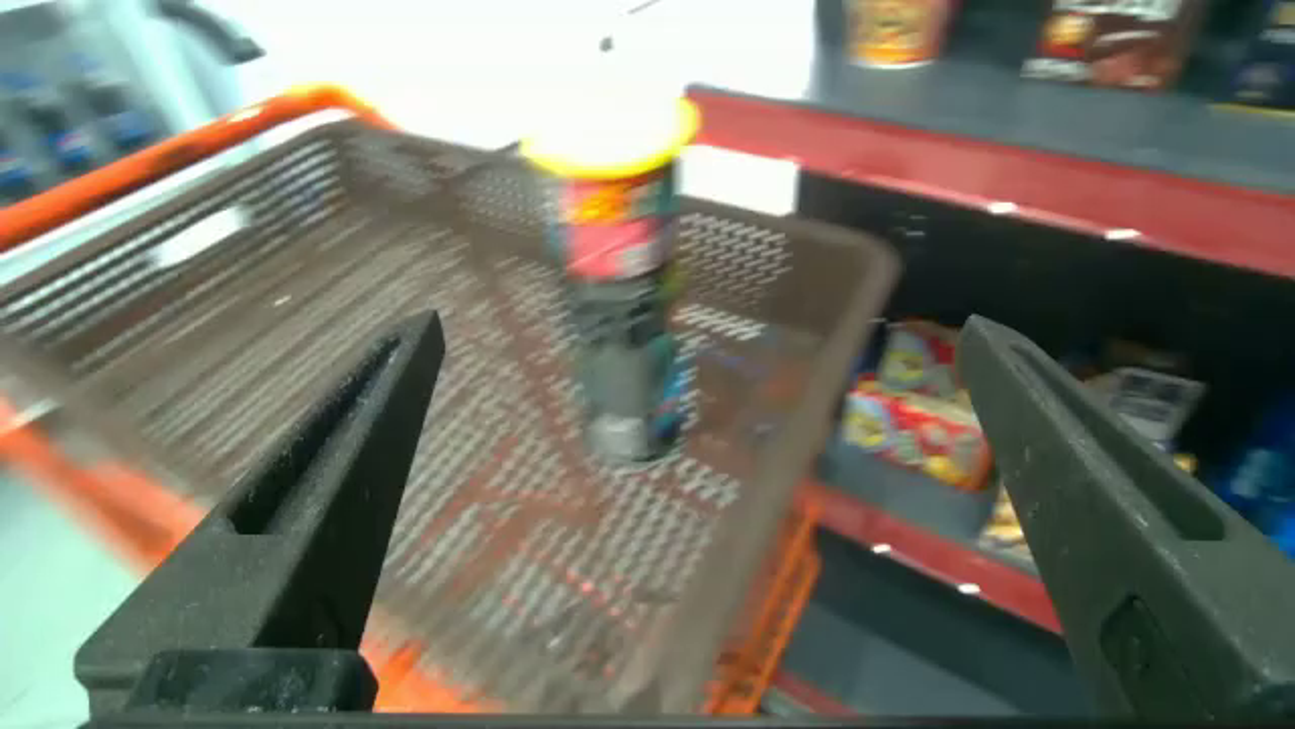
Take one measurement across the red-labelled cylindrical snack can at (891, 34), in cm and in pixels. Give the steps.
Real size ~ 6.9 cm
Endpoints: (850, 34), (943, 34)
Size in pixels = 943 - 850 = 93 px
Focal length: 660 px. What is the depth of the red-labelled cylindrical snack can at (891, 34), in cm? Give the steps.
Depth = focal length * real size / size in pixels = 660 * 6.9 / 93 = 49.0 cm
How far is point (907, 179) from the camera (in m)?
0.441
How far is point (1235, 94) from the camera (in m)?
0.428
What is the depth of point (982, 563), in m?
0.662
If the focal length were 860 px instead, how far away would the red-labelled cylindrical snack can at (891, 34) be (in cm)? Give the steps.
Depth = focal length * real size / size in pixels = 860 * 6.9 / 93 = 63.8 cm
